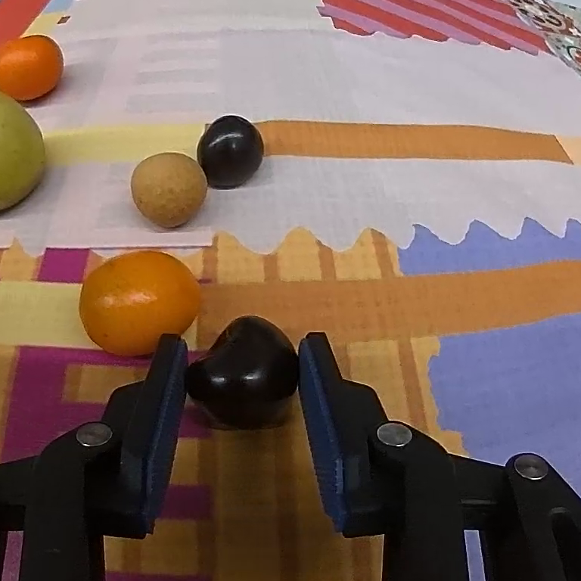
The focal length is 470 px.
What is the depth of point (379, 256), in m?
0.16
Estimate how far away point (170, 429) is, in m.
0.09
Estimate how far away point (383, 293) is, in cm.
15.3
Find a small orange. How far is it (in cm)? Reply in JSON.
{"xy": [27, 67], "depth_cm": 20.7}
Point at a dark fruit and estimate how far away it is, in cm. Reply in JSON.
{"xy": [245, 381], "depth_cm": 10.9}
